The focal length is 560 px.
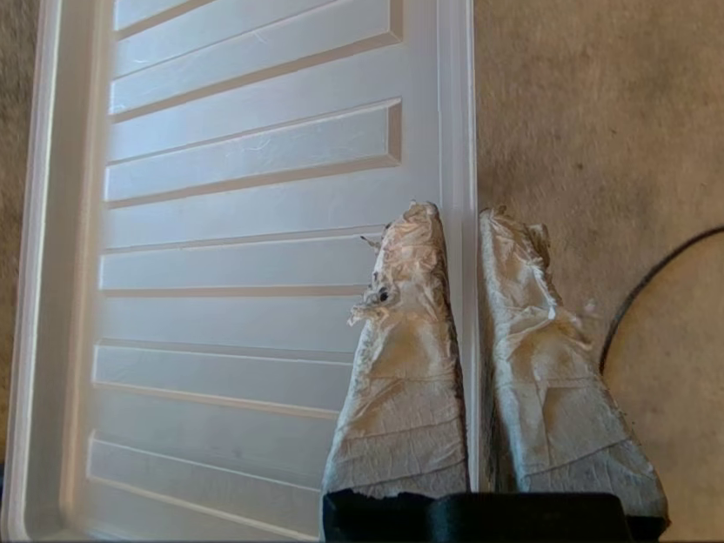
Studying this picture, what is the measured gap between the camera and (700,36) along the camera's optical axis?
500 millimetres

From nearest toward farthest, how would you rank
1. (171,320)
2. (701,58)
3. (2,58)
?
1. (171,320)
2. (701,58)
3. (2,58)

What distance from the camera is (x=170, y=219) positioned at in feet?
0.605

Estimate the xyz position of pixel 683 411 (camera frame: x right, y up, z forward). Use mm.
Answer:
(340, -148, 566)

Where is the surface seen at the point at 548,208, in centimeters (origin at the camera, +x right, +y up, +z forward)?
(18.8, 6.3, 54.8)

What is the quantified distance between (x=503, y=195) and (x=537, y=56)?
0.139 metres

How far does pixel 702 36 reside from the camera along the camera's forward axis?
50.0cm

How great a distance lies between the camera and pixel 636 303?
21.66 inches

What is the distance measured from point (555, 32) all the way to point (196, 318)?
1.582 ft

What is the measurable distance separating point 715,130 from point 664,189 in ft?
0.239

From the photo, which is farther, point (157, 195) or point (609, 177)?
point (609, 177)

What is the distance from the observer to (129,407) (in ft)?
0.648

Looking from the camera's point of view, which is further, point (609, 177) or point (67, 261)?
point (609, 177)

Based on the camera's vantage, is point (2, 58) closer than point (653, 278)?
No

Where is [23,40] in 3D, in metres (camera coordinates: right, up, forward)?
(-0.349, 0.240, 0.607)

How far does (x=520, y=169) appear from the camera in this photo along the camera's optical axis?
0.547 metres

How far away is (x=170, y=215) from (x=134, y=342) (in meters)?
0.044

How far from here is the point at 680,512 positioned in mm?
590

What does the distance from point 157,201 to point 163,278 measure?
2.5 centimetres

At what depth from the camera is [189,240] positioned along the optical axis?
0.180 metres

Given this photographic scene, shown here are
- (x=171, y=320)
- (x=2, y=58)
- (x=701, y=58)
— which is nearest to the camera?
(x=171, y=320)

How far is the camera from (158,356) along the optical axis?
0.625ft

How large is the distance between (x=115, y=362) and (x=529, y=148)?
1.486 feet
